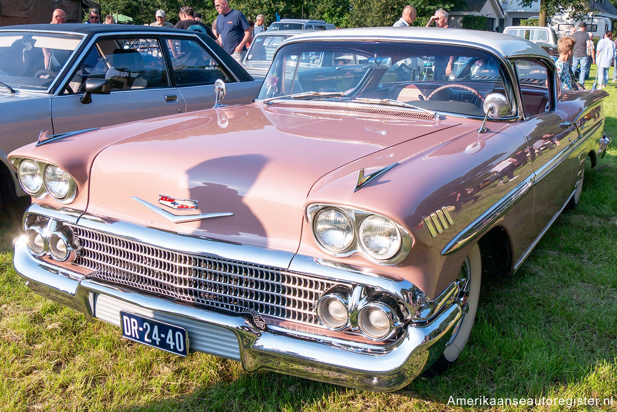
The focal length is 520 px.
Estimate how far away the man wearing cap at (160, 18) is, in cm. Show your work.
Edge pixels: (149, 25), (173, 25)
True size ≈ 39.7 cm
Size in pixels = 173 − 149 = 24 px
Depth = focal length × true size / size in pixels = 520 × 39.7 / 24 = 860.2 cm
